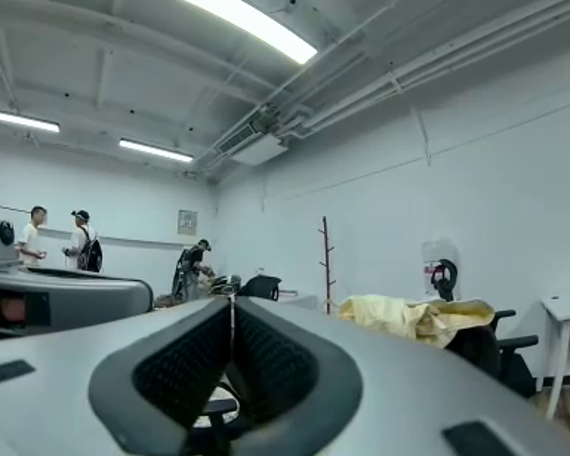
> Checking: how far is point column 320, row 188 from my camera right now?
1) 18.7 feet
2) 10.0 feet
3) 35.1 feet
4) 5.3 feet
2
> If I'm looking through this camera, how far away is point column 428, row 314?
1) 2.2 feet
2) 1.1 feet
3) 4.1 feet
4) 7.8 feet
2
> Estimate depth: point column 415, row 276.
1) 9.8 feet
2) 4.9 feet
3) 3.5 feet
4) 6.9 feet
4
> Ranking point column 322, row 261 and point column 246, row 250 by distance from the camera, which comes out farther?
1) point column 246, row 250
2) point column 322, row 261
1
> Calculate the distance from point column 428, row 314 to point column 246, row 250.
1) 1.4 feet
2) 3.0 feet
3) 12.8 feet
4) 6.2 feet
3
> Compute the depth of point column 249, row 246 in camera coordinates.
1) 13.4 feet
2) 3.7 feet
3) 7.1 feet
1
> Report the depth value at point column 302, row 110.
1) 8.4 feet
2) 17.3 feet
1
